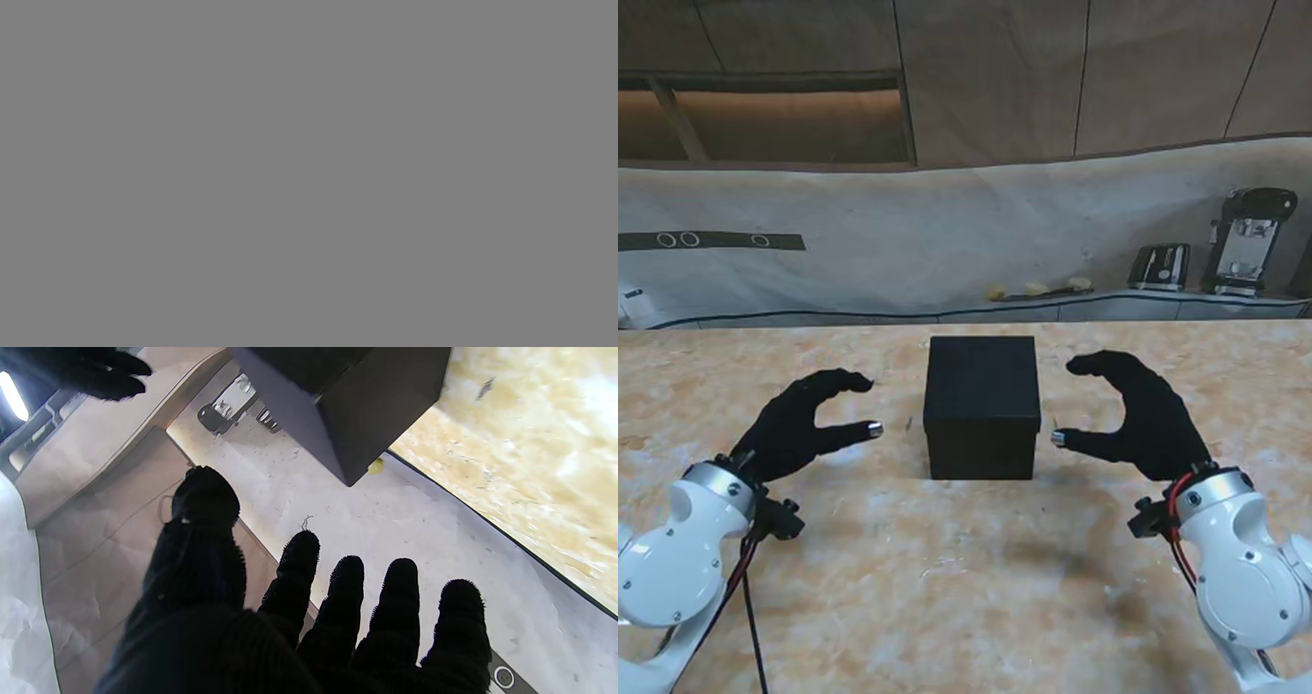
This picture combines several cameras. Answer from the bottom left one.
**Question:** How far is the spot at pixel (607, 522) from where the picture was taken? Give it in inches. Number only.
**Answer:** 9.9

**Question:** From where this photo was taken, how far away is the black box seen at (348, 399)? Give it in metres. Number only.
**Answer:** 0.193

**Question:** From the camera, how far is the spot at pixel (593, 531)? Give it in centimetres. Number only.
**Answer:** 27.2

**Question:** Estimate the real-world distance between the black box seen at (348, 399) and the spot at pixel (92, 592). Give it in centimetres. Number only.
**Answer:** 69.6

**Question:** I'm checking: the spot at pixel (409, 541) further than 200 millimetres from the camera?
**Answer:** Yes

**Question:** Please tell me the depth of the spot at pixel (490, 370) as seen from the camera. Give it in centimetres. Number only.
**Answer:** 23.2

